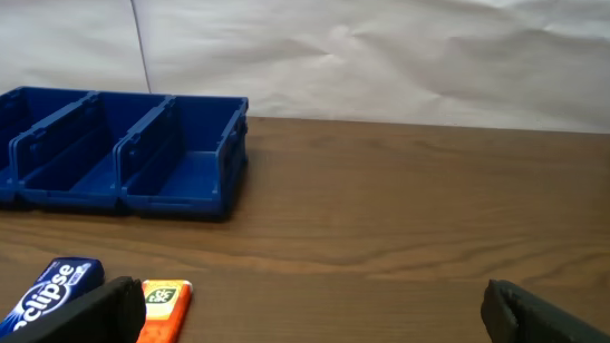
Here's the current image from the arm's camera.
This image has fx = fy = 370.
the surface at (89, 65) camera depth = 58.8 cm
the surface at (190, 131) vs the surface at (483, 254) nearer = the surface at (483, 254)
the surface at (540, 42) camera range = 53.3 cm
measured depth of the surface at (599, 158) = 53.3 cm
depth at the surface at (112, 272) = 32.3 cm
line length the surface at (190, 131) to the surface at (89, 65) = 24.3 cm
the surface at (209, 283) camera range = 31.5 cm
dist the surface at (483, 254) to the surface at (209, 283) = 26.0 cm
